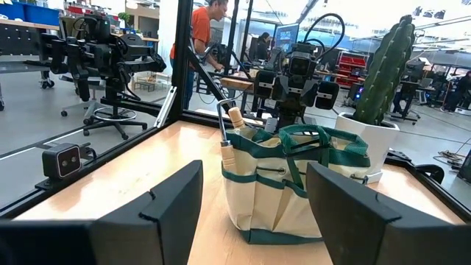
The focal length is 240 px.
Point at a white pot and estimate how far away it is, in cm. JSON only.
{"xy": [378, 135], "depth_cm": 51.5}
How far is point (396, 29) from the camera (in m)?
0.498
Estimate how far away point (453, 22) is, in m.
4.492
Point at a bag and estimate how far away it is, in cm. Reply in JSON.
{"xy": [270, 213], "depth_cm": 31.7}
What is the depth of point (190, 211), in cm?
8.5
